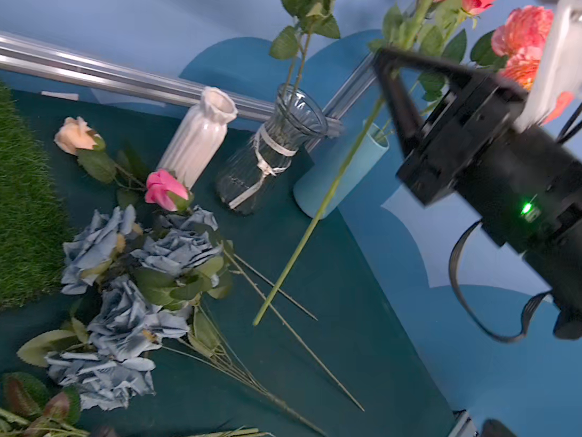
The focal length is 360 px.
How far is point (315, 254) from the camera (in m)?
0.704
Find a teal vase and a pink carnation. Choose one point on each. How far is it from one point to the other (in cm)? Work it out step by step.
Teal vase: pixel (313, 185), depth: about 72.9 cm
Pink carnation: pixel (524, 31), depth: about 38.5 cm
Offset across the image: about 24.5 cm
Depth offset = 72.9 - 38.5 = 34.4 cm
Total distance = sqrt(offset across the image^2 + depth offset^2) = sqrt(24.5^2 + 34.4^2) = 42.2 cm
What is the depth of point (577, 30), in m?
0.170
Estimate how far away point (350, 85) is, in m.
0.835
